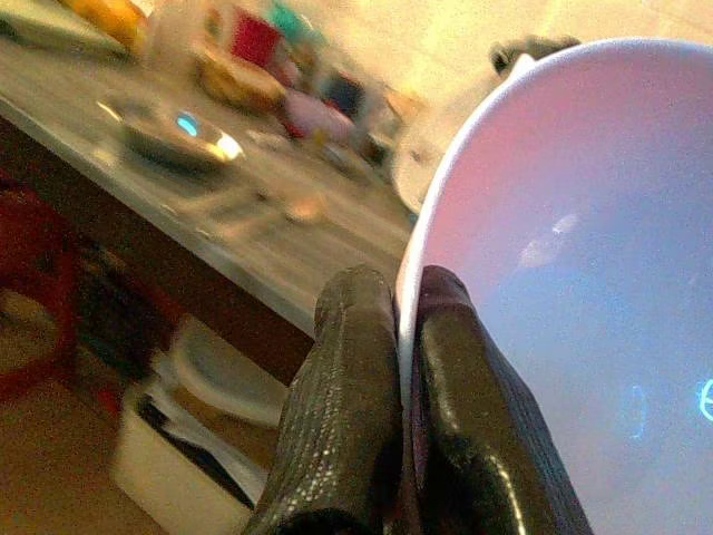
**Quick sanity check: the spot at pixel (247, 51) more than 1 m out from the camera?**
No.

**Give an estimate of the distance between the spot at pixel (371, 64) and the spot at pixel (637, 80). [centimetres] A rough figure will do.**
About 92 cm.

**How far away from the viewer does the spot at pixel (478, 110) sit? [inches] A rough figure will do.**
About 3 in.

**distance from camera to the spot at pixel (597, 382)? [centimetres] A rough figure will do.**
About 13 cm.

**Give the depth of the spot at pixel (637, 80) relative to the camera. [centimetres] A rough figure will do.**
About 10 cm.

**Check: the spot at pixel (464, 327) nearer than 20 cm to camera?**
Yes.

